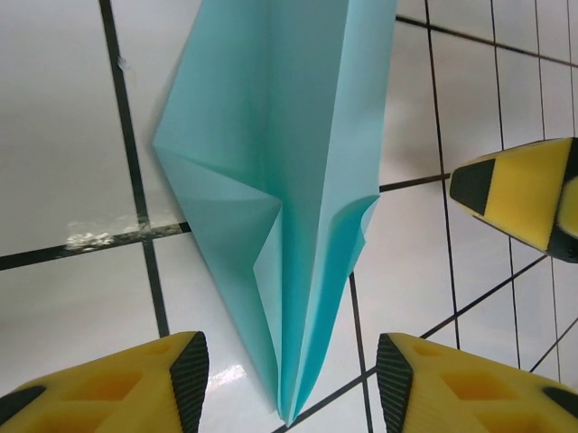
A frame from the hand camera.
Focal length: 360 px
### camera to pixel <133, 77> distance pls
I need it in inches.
I'd estimate 4.9in.

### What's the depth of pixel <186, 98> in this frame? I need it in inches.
The depth is 5.3in.

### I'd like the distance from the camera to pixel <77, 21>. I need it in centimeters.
Maybe 11.4cm.

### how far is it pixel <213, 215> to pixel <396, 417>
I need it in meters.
~0.093m

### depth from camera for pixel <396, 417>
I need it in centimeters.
About 7.8cm from the camera.

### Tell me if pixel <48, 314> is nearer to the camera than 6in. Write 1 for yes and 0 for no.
1

